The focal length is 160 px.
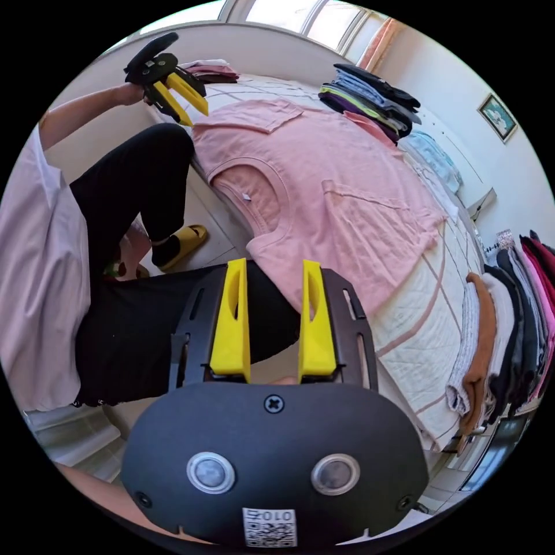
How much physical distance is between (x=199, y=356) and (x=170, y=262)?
29.05 inches

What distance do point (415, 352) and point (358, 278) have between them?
16.6 cm

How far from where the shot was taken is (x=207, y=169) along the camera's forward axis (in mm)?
278

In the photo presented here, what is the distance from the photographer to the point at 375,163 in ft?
0.935

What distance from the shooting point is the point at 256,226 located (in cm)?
24.9

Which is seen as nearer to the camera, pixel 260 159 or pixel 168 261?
pixel 260 159

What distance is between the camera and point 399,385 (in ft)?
0.671

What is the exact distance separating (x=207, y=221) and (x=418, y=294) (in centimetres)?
89.8

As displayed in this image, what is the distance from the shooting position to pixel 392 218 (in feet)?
0.727

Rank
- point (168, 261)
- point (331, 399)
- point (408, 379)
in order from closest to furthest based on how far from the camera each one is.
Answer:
1. point (331, 399)
2. point (408, 379)
3. point (168, 261)

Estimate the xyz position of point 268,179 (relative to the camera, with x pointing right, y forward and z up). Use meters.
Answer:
(-0.015, 0.224, 0.163)

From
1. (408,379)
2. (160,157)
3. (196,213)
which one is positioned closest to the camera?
(408,379)

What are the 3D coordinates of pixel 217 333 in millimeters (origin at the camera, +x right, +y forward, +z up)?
(-29, 72, -24)

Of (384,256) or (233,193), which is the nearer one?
(384,256)

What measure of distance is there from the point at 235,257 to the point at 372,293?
64.9 centimetres

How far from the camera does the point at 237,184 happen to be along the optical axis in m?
0.258

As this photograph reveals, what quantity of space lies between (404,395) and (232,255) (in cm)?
78.5

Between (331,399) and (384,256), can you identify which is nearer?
(331,399)

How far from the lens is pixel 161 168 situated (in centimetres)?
28.3

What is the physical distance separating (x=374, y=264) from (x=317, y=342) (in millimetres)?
181

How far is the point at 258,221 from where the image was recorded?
9.86 inches

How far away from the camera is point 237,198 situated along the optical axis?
0.853 feet

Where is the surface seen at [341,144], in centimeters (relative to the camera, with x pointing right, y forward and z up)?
(14.5, 26.9, 31.5)
